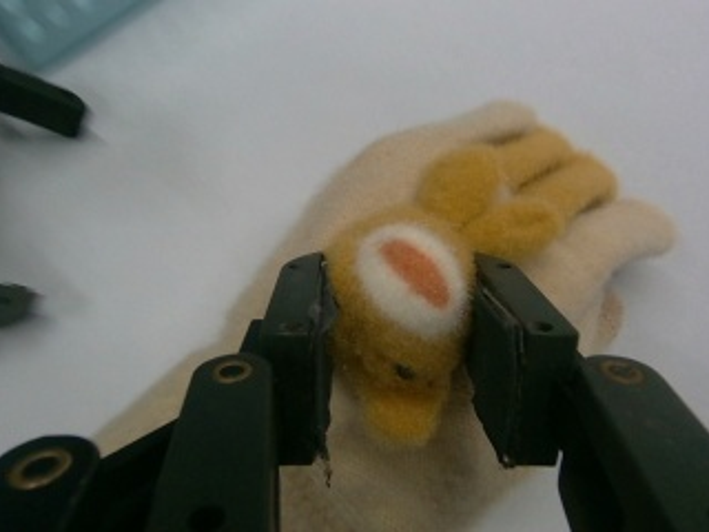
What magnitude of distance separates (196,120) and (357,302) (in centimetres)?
18.4

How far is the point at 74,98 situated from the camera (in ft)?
0.753

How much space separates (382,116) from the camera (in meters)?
0.230

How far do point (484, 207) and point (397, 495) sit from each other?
0.073 metres

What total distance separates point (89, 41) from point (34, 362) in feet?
0.586

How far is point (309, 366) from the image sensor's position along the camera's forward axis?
0.073m

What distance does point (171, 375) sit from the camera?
0.596ft

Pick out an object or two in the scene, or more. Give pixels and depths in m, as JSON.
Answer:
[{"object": "orange-patched glove", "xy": [417, 300], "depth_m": 0.093}]

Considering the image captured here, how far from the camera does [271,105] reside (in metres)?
0.241

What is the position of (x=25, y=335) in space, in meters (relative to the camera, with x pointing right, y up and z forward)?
(-0.134, -0.028, 0.194)

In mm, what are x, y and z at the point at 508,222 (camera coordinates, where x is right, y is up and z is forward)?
(37, 10, 117)

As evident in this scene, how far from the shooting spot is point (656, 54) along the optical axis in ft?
0.767

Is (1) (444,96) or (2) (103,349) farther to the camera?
(1) (444,96)

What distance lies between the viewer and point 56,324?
7.71 inches

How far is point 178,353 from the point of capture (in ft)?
0.609

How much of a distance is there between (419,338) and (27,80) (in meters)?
0.227

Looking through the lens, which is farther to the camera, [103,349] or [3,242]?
[3,242]

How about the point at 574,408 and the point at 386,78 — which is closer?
the point at 574,408
